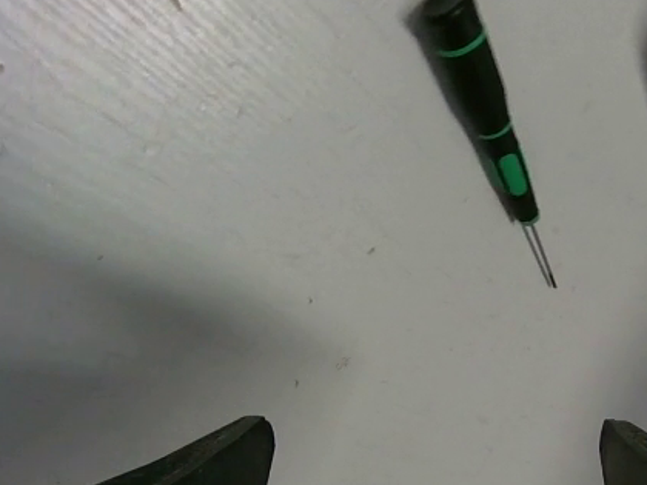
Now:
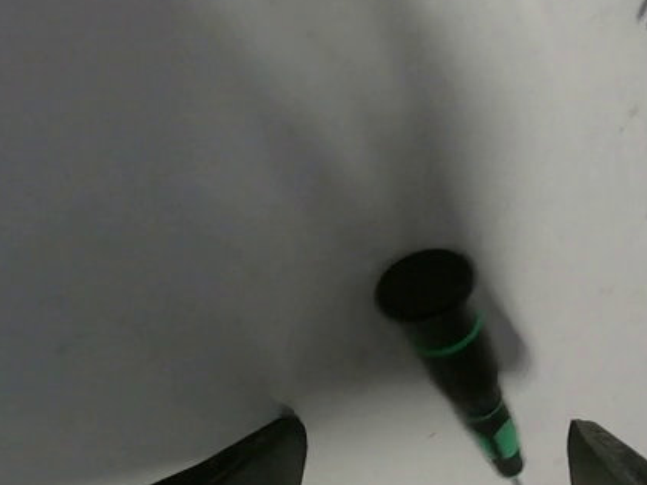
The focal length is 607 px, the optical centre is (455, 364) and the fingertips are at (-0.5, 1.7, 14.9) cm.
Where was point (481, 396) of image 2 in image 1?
[487, 113]
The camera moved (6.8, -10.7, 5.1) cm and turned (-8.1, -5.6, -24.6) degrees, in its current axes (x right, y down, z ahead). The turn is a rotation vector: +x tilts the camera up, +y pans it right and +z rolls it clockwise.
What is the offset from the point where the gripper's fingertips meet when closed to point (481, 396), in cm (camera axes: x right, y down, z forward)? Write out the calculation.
Same point in image 1: (487, 113)
Lens distortion: small
With the camera's turn undone = (487, 113) rotated by (8.1, 5.6, 24.6) degrees = (680, 56)
Parallax in y = 56 - 396 = -340 px
Pixels from centre = 56 - 364 = -308 px
Depth = (focal length · move down - pixels from centre · move ahead) / parallax = (607 · (-10.7) - (-308) · 5.1) / (-340) = (-6494.9 - (-1570.8)) / (-340) = -4924.1 / (-340) = 14.5 cm
Right of the camera = (x - centre x) · depth / focal length = (481 - 455) · 14.5 / 607 = 0.6 cm
Down from the camera = (y - centre y) · depth / focal length = (396 - 364) · 14.5 / 607 = 0.8 cm
Offset = (right, down, depth) - fingertips = (0.6, 0.8, 14.5) - (-0.5, 1.7, 14.9) = (1.1, -0.9, -0.4) cm
Between the fingers? yes
